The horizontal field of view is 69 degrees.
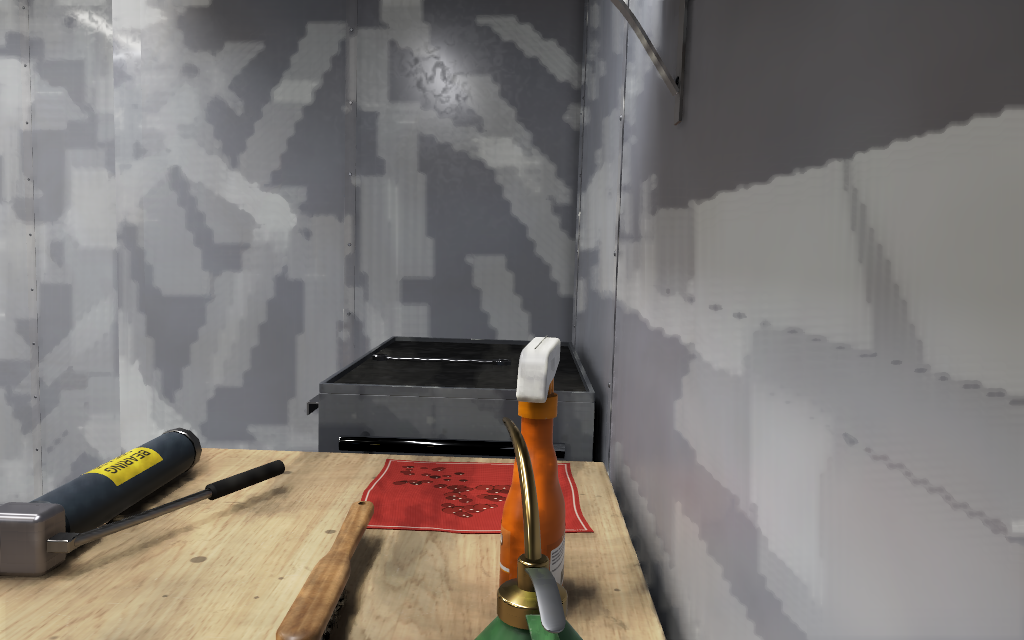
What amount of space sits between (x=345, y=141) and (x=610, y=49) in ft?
3.394

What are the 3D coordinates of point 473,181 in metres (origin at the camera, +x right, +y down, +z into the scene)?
(-0.110, -0.395, 2.141)

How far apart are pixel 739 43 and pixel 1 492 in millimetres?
3238

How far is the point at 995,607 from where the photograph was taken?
21.0 cm

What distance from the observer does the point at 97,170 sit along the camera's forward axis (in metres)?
2.711

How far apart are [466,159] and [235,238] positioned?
70.7cm

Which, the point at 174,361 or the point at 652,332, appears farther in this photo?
the point at 174,361

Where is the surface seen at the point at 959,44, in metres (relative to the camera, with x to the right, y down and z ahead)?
(0.141, -0.087, 0.236)

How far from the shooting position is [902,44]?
273mm

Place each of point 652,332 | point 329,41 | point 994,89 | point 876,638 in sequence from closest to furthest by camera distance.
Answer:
point 994,89 → point 876,638 → point 652,332 → point 329,41

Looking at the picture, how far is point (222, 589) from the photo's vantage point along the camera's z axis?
0.653 m

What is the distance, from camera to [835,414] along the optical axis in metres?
0.321

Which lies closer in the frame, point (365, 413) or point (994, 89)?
point (994, 89)

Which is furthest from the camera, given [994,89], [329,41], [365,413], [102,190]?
[102,190]

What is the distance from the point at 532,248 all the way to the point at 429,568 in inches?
59.77

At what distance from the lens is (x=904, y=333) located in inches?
10.43

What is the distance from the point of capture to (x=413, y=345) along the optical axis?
1.833 meters

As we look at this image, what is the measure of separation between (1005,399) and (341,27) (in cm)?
216.9

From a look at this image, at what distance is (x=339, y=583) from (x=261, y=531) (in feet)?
0.752

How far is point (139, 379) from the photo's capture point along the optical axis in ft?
7.273

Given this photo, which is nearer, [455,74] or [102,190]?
[455,74]

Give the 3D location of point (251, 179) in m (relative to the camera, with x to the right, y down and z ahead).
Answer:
(-0.748, -0.403, 2.154)

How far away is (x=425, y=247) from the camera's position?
85.10 inches
